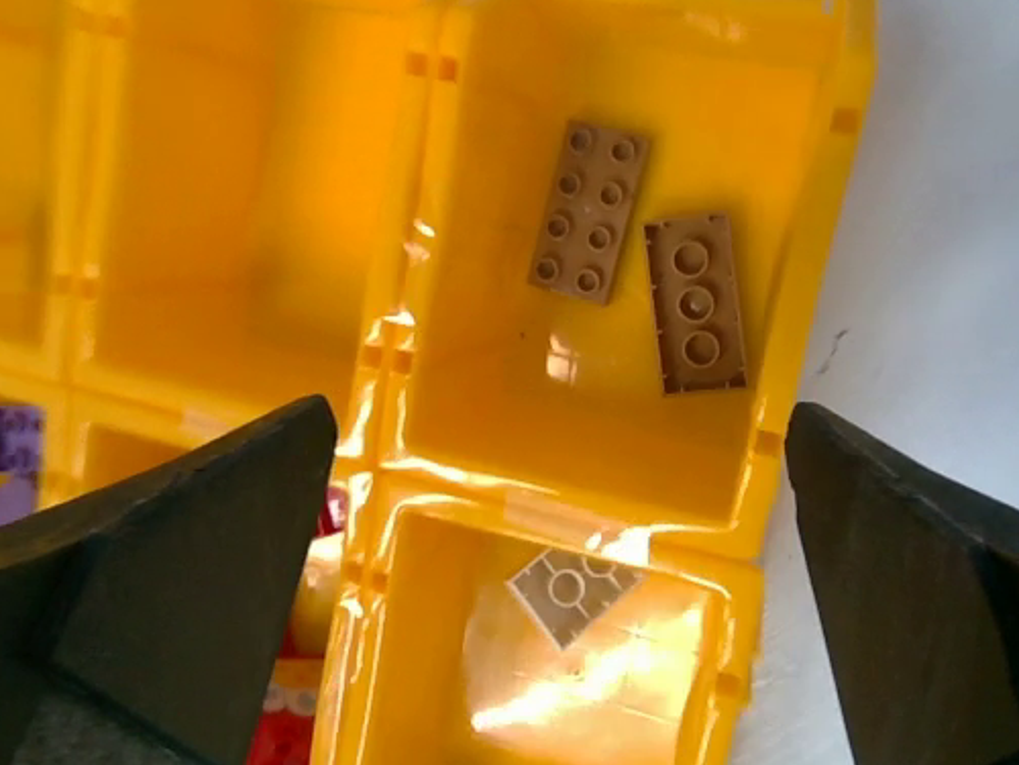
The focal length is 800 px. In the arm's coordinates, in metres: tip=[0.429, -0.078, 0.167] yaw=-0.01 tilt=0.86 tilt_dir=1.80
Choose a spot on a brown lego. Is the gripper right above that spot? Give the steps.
Brown lego: pixel (687, 251)
Going straight down, the gripper lands at: (682, 351)
Error right in the image: about 0.002 m
Error up in the image: about 0.036 m
Image right, in the arm's axes = (cos(yaw), sin(yaw)) = (cos(-0.01), sin(-0.01)) = (1.000, -0.010)
Image up, in the arm's axes = (-sin(yaw), cos(yaw)) = (0.010, 1.000)
Move = error right * image right + error up * image up = 0.002 * (1.000, -0.010) + 0.036 * (0.010, 1.000) = (0.002, 0.036) m
Target = tip + move = (0.429, -0.078) + (0.002, 0.036) = (0.431, -0.042) m
Distance to move = sqrt(0.002^2 + 0.036^2) = 0.036 m
Lined up (within 0.02 m)? 0.036 >= 0.02, so no
